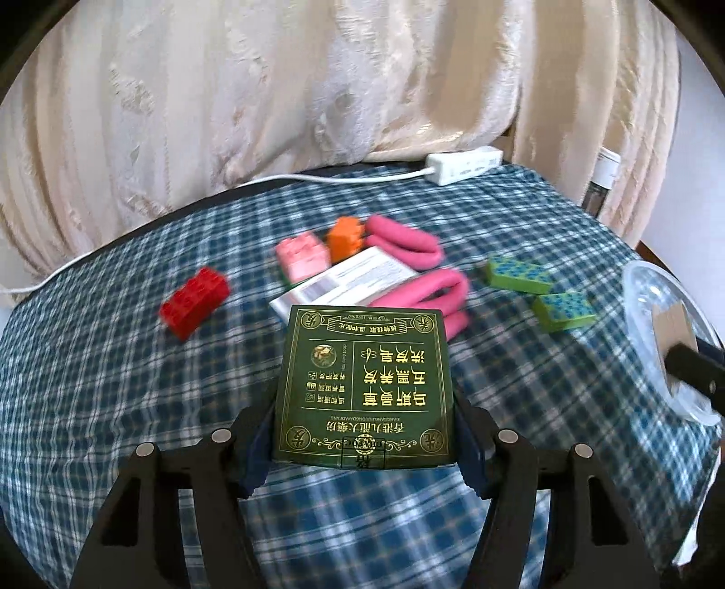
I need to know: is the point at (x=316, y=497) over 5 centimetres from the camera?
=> Yes
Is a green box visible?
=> Yes
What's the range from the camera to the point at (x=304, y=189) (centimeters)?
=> 37.1
